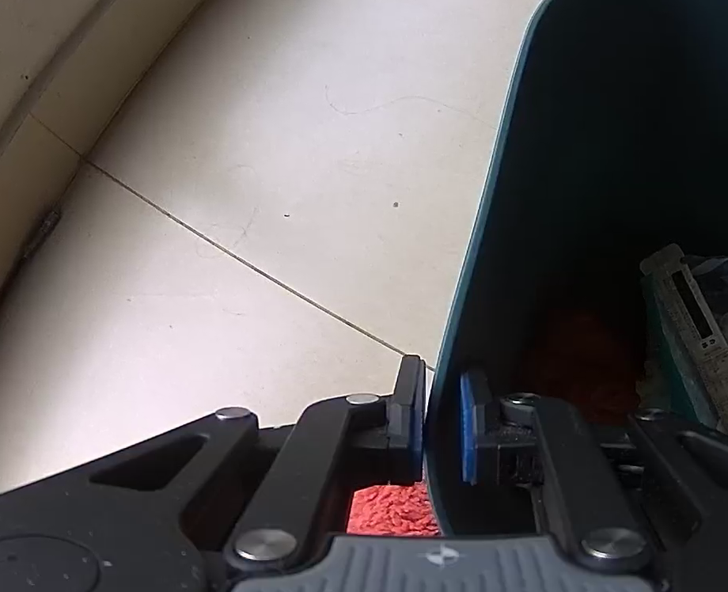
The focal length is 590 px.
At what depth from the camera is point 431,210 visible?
434 millimetres

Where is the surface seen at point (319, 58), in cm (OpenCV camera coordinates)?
(-4.4, -21.1, 49.6)

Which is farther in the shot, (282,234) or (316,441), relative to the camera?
(282,234)

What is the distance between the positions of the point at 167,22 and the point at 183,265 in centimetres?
26.1

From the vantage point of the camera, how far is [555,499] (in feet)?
0.23

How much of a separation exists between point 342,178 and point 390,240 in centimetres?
6.7

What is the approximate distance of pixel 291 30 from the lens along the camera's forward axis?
0.51 meters

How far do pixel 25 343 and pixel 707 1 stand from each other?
569mm

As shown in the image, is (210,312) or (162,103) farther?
(162,103)

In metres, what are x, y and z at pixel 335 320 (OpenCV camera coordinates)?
(-0.021, 0.018, 0.429)

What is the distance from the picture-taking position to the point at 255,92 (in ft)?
1.65

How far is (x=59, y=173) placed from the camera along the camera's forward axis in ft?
1.68

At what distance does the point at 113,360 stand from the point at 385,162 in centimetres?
28.0

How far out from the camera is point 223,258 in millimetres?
463

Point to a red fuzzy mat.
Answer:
(388, 507)

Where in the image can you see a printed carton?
[705, 343]

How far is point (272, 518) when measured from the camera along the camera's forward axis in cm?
6.7

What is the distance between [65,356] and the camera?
47.5cm

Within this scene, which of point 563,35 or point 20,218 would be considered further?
point 20,218
